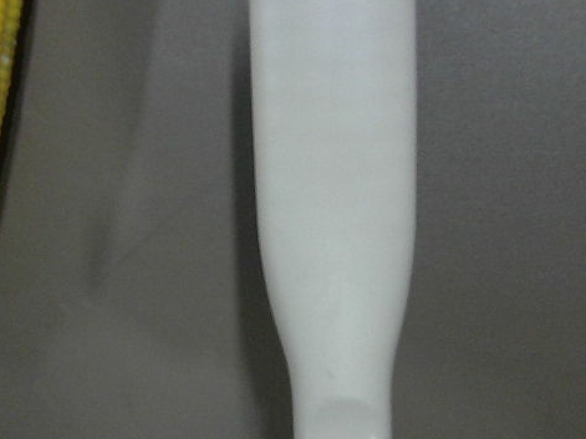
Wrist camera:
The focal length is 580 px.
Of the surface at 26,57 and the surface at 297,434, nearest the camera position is the surface at 297,434.
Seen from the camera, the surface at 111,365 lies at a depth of twenty-three centimetres.
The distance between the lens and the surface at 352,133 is eleven centimetres.
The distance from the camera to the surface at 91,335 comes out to twenty-three centimetres.
